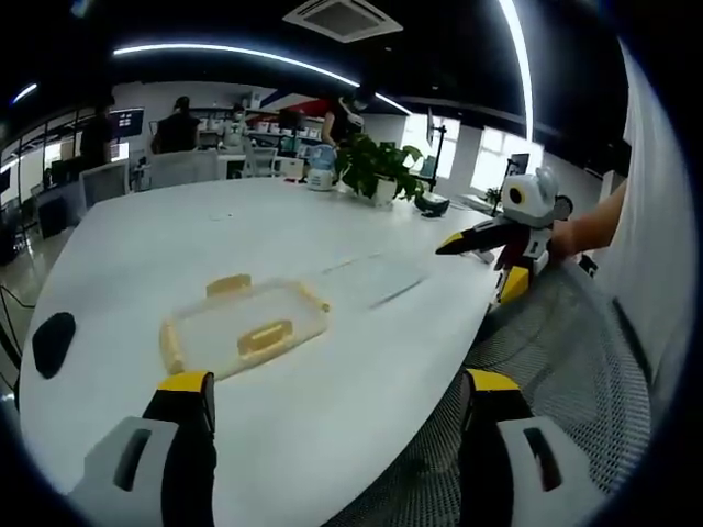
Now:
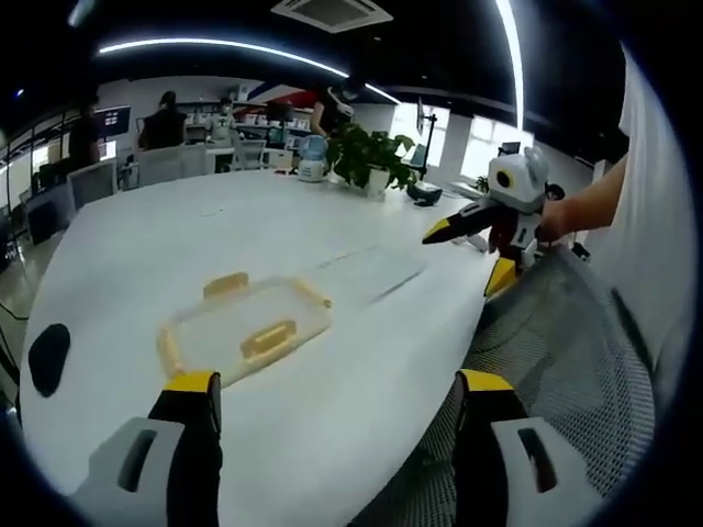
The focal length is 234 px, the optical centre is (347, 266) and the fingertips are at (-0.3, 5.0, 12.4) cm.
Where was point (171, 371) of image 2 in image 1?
[171, 362]
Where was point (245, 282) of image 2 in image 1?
[247, 283]
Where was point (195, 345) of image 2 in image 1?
[195, 339]
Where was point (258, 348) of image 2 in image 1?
[254, 346]
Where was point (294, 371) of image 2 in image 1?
[291, 371]
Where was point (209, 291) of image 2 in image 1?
[212, 290]
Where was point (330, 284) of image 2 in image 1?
[331, 289]
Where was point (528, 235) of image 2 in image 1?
[540, 247]
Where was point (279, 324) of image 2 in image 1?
[276, 323]
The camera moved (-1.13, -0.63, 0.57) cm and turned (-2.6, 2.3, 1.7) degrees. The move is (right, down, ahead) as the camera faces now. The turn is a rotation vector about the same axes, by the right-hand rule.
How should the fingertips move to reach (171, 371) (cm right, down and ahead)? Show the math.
Same point in image 1: (171, 362)
Lens distortion: too large to triangulate
Estimated depth ≈ 15.4 cm
Right of the camera ≈ -16.3 cm
Down from the camera ≈ 9.8 cm
Offset = (right, down, depth) - fingertips = (-16.3, 9.8, 15.4) - (-0.3, 5.0, 12.4) = (-16.0, 4.8, 3.0) cm
If I closed now, would that point be between the fingertips? no
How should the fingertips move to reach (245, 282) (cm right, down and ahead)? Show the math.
Same point in image 1: (247, 283)
Lens distortion: small
Without the rotation = (247, 283) rotated by (2.6, -2.3, -1.7) degrees = (236, 276)
Parallax in x = 236 - 245 = -9 px, too small to triangulate
Estimated depth ≈ 26.5 cm
Right of the camera ≈ -12.4 cm
Down from the camera ≈ 2.0 cm
Offset = (right, down, depth) - fingertips = (-12.4, 2.0, 26.5) - (-0.3, 5.0, 12.4) = (-12.1, -3.0, 14.1) cm
If I closed now, would that point be between the fingertips? no
